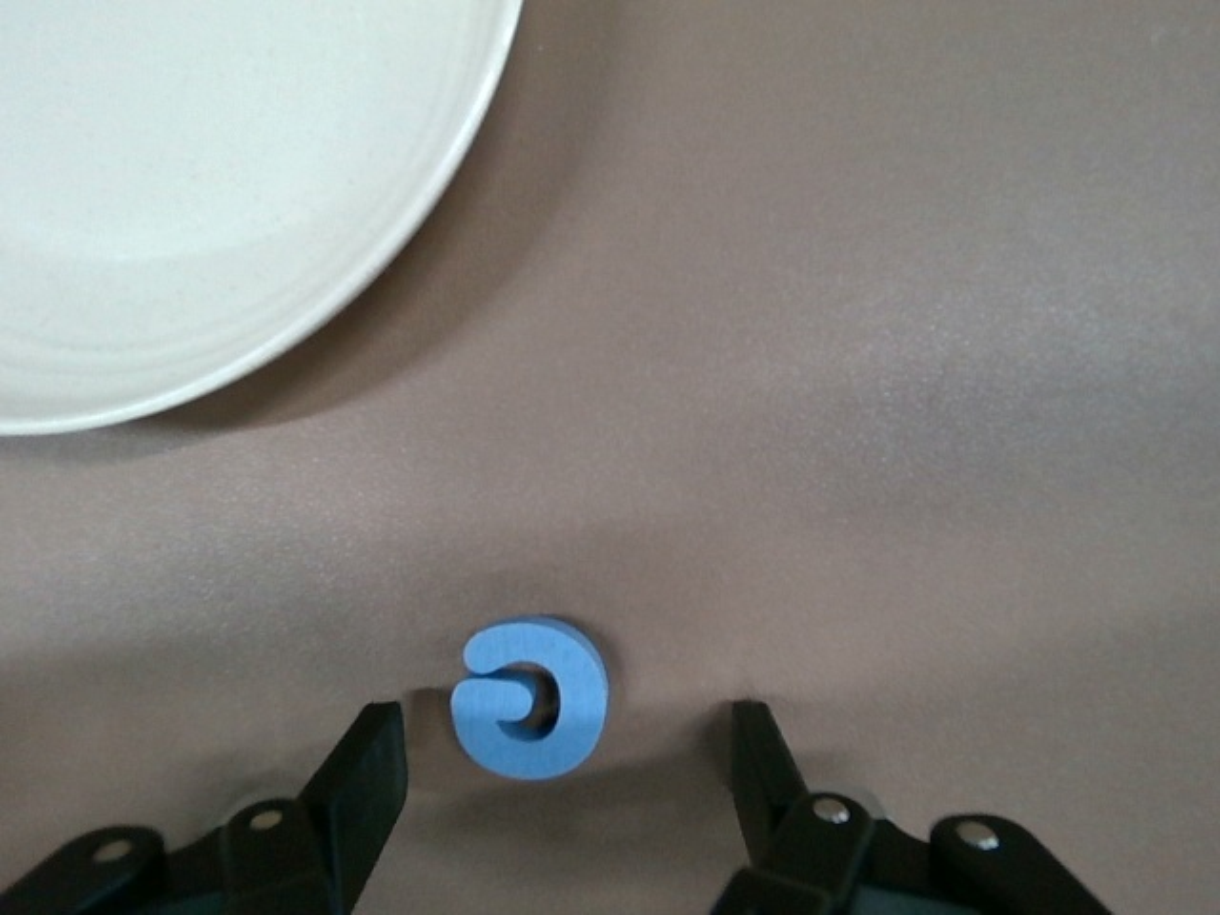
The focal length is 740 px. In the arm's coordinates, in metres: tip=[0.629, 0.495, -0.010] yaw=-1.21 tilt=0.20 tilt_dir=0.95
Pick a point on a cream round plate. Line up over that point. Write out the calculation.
Cream round plate: at (218, 162)
Where the gripper would land: (566, 729)
Offset right in the picture ≈ -0.072 m
Offset up in the picture ≈ 0.126 m
Picture right, in the arm's axes = (cos(yaw), sin(yaw)) = (cos(-1.21), sin(-1.21)) = (0.353, -0.936)
Picture up, in the arm's axes = (-sin(yaw), cos(yaw)) = (0.936, 0.353)
Move = offset right × picture right + offset up × picture up = -0.072 × (0.353, -0.936) + 0.126 × (0.936, 0.353) = (0.093, 0.112) m
Goal = tip + move = (0.629, 0.495) + (0.093, 0.112) = (0.722, 0.607) m
Length of the move = √(0.093² + 0.112²) = 0.146 m
Lined up before the move (within 0.02 m)? 0.146 ≥ 0.02, so no
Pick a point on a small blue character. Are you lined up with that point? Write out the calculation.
Small blue character: at (492, 704)
Where the gripper would land: (566, 729)
Offset right in the picture ≈ -0.011 m
Offset up in the picture ≈ 0.010 m
Picture right, in the arm's axes = (cos(yaw), sin(yaw)) = (cos(-1.21), sin(-1.21)) = (0.353, -0.936)
Picture up, in the arm's axes = (-sin(yaw), cos(yaw)) = (0.936, 0.353)
Move = offset right × picture right + offset up × picture up = -0.011 × (0.353, -0.936) + 0.010 × (0.936, 0.353) = (0.005, 0.014) m
Goal = tip + move = (0.629, 0.495) + (0.005, 0.014) = (0.634, 0.509) m
Length of the move = √(0.005² + 0.014²) = 0.015 m
Lined up (within 0.02 m)? 0.015 < 0.02, so yes
